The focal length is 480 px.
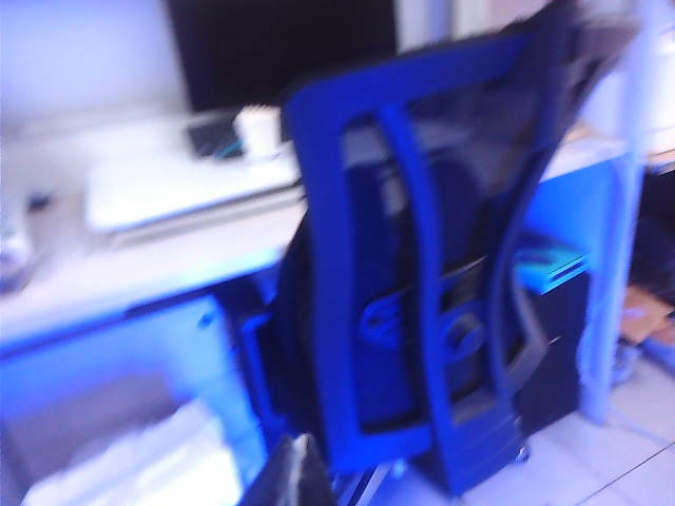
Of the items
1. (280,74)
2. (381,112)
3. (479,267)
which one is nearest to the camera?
(381,112)

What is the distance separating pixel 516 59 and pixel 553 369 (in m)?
0.922

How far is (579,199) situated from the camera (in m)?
1.076

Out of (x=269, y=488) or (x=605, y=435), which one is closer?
(x=269, y=488)

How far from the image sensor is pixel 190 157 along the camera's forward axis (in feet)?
3.524

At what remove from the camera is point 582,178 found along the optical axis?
3.457 feet

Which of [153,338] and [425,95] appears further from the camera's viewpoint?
[153,338]

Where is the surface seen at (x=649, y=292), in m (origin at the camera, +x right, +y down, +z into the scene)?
(0.837, 0.106, 1.331)

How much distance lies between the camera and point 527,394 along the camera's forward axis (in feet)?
3.872

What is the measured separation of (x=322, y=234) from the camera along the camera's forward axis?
527 millimetres

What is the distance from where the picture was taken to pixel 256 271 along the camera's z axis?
723 millimetres

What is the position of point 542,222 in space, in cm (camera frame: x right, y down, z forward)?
(48.5, -7.8, 118.6)

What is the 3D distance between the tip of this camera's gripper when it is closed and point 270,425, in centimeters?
84.7

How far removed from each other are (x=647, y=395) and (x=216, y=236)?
1227 mm

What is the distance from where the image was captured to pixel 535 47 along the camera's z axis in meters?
0.453

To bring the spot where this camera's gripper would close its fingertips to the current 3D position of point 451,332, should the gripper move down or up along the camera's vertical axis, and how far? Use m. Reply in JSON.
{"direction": "down", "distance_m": 0.071}

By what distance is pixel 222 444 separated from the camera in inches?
28.38

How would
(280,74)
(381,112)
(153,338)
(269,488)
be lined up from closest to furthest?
(269,488), (381,112), (153,338), (280,74)

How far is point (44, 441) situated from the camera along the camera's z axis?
799mm

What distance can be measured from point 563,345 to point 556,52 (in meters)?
0.887

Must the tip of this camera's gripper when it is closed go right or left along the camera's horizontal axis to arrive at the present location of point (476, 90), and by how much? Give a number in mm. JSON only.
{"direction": "right", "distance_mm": 143}

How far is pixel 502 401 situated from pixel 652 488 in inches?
24.83

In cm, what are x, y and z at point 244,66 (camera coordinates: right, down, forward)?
(-22.8, -41.9, 107.3)

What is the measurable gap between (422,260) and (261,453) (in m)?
0.703

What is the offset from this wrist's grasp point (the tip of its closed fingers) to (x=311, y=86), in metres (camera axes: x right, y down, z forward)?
(-0.022, -0.189, 0.337)

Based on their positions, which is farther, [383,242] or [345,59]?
[345,59]

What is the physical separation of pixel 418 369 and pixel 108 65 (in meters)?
0.967
